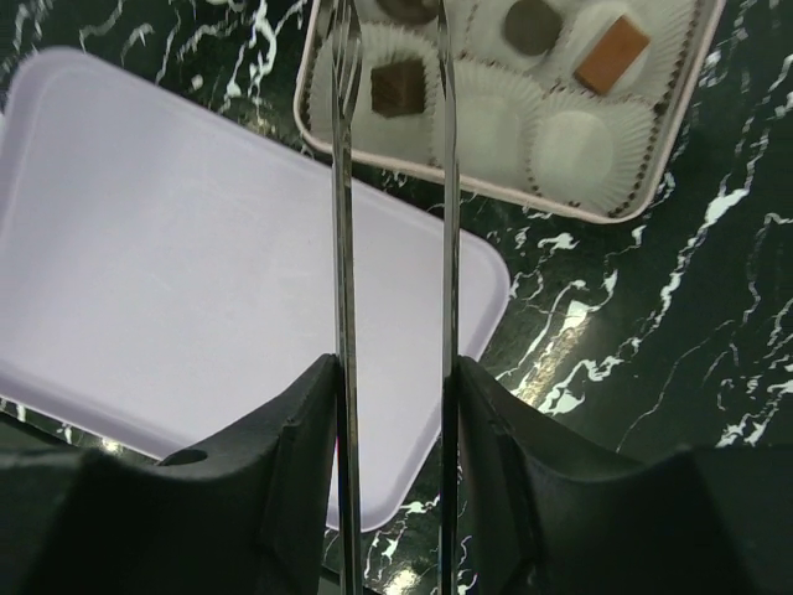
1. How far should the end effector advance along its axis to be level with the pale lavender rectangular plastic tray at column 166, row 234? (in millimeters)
Approx. 142 millimeters.
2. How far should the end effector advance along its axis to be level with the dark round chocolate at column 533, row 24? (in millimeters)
Approx. 194 millimeters.
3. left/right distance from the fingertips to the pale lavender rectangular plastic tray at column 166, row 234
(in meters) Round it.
Roughly 0.14 meters left.
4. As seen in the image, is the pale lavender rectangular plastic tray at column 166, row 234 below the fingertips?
No.
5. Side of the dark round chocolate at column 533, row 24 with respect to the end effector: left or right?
Should be right.
